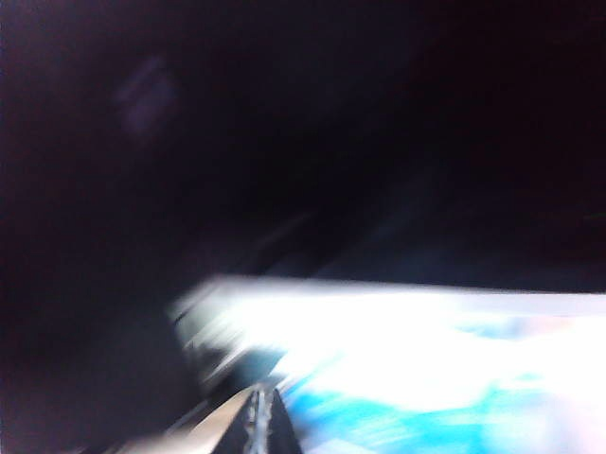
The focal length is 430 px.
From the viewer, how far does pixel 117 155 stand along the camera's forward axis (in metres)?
0.503

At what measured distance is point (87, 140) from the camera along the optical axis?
48.8cm

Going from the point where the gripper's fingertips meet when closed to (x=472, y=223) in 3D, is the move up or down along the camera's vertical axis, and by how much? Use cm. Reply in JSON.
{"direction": "up", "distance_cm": 3.9}

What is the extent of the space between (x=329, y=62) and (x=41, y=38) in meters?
0.306

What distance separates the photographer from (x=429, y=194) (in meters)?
0.351

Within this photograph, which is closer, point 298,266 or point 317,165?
point 317,165

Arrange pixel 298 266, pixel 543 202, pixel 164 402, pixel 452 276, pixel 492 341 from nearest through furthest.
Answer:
pixel 543 202 → pixel 452 276 → pixel 492 341 → pixel 298 266 → pixel 164 402

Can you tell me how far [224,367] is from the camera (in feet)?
1.925

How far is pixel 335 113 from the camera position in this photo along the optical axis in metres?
0.377

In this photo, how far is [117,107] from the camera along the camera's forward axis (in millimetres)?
487

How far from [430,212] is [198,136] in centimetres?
26.6

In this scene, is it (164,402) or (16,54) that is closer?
(16,54)

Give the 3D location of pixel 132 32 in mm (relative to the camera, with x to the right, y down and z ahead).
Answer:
(-182, -200, 447)

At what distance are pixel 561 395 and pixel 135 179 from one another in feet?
1.569

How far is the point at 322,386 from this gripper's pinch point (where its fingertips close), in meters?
0.364

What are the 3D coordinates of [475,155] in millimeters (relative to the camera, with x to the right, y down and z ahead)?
(124, -52, 320)

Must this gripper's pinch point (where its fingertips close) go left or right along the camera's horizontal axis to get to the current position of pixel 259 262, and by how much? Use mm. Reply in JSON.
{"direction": "left", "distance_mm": 47}

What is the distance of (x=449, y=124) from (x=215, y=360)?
44.4 cm

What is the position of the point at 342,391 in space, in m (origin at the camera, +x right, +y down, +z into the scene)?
(0.032, 0.159, 0.414)

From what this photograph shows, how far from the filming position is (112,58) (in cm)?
46.4

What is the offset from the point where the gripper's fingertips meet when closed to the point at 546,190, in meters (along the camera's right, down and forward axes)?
(0.177, -0.062, 0.210)

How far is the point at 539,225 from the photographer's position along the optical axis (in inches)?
12.17

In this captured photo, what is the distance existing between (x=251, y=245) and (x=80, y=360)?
0.277 meters

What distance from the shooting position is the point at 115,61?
46.5cm

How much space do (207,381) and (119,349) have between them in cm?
12.1

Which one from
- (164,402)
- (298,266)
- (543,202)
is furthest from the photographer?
(164,402)

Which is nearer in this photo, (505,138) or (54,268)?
(505,138)
